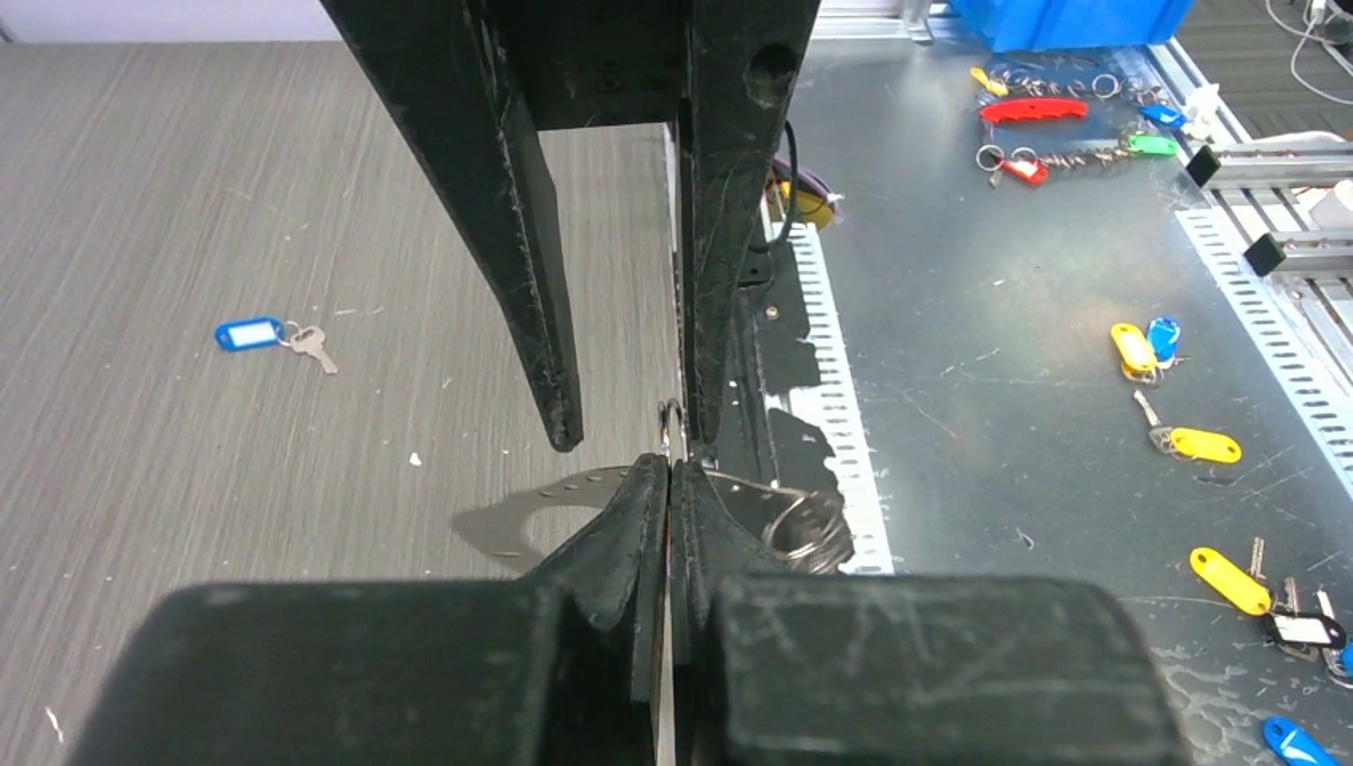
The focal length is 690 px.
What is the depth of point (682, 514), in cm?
10.9
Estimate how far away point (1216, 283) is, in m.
0.582
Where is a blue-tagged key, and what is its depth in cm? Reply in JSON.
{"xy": [251, 334], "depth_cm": 52.6}
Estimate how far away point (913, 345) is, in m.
0.542
